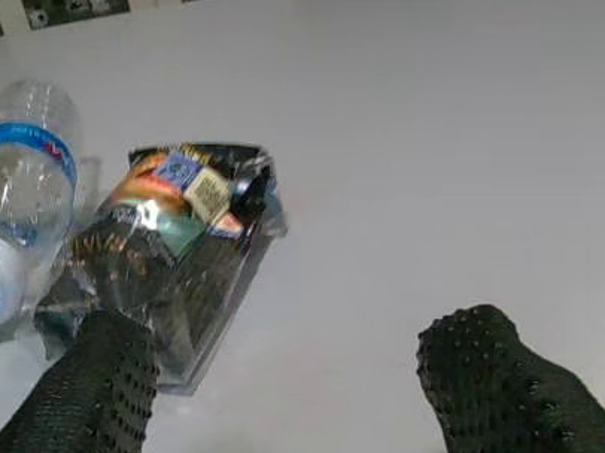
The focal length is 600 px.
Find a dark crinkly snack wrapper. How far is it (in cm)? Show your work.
Position in the image: (170, 251)
Opposite edges: (100, 209), (243, 291)
Span in the image = √((243 − 100)² + (291 − 209)²) = 165 px
Real span ≈ 5.5 cm
Depth = focal length × real span ÷ span in the image = 600 × 5.5 ÷ 165 = 20.0 cm
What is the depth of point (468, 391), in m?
0.087
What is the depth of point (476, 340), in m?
0.089
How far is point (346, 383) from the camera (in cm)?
16.2
